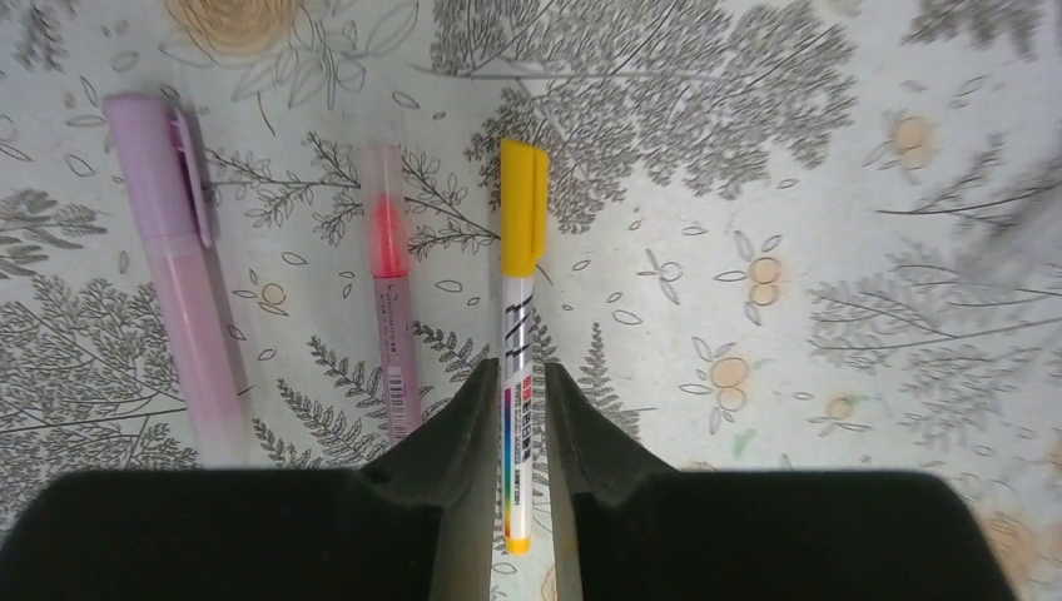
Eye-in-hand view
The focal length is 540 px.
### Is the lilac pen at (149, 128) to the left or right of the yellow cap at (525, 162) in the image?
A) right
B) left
B)

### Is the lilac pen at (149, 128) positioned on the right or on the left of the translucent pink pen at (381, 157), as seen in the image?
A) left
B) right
A)

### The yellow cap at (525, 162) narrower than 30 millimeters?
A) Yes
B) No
A)

